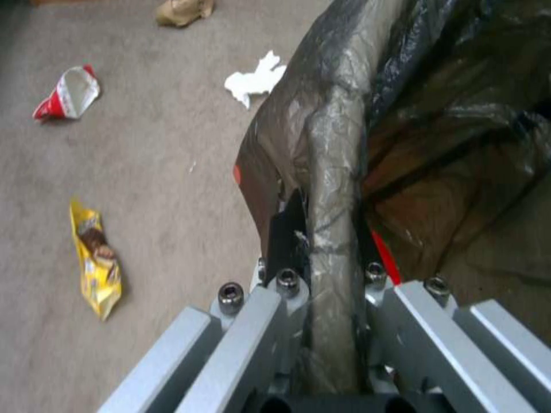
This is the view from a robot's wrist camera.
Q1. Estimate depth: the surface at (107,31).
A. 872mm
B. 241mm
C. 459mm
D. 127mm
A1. A

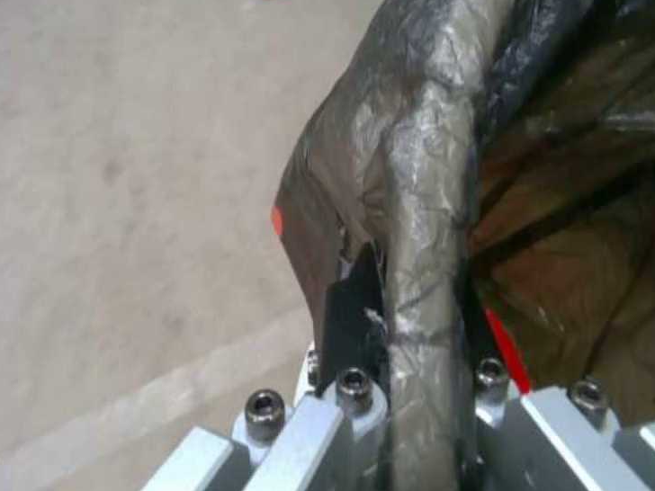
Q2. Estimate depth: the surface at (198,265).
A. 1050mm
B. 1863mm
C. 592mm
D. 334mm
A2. C

